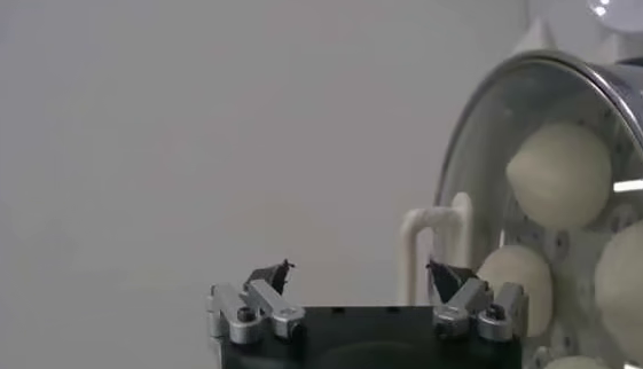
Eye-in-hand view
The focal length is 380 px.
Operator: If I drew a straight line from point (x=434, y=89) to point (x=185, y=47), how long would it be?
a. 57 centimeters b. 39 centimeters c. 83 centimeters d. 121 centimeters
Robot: b.
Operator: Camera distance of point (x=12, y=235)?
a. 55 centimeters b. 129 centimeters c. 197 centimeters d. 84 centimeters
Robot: a.
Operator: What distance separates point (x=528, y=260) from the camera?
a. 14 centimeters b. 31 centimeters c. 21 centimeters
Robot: b.
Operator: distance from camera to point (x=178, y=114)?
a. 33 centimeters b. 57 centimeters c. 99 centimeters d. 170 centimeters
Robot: b.
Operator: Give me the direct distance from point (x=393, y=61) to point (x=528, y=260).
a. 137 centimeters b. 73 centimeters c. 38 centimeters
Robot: c.
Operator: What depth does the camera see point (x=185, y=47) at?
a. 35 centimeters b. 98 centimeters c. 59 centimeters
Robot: c.
